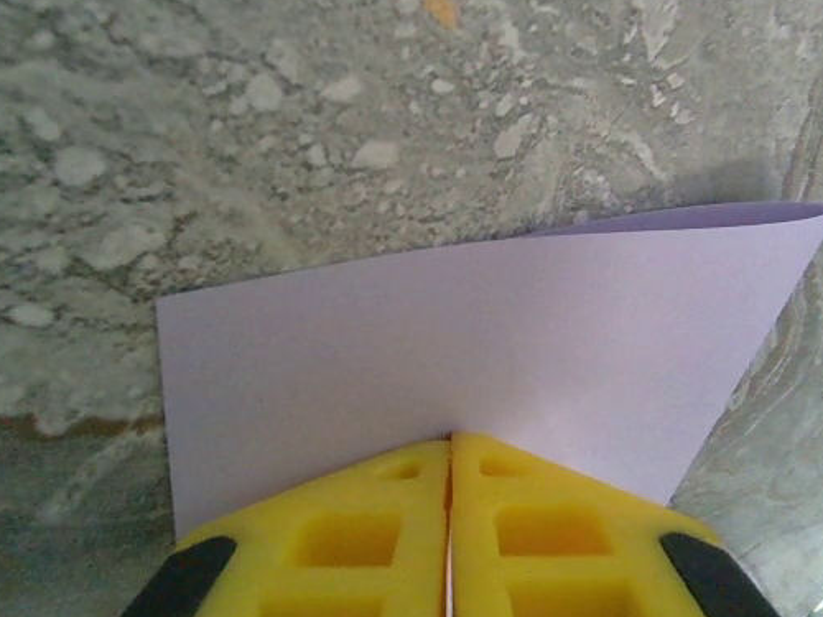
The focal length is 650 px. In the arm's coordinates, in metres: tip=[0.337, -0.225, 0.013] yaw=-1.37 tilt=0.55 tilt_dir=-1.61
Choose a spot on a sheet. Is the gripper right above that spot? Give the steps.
Sheet: pixel (476, 316)
Going straight down, the gripper lands at: (441, 468)
Error right in the image ~ 0.004 m
Error up in the image ~ 0.028 m
Image right, in the arm's axes = (cos(yaw), sin(yaw)) = (cos(-1.37), sin(-1.37)) = (0.199, -0.980)
Image up, in the arm's axes = (-sin(yaw), cos(yaw)) = (0.980, 0.199)
Move = error right * image right + error up * image up = 0.004 * (0.199, -0.980) + 0.028 * (0.980, 0.199) = (0.028, 0.002) m
New position = tip + move = (0.337, -0.225) + (0.028, 0.002) = (0.365, -0.223) m
Length of the move = sqrt(0.028**2 + 0.002**2) = 0.028 m
Lined up (within 0.02 m)? 0.028 >= 0.02, so no
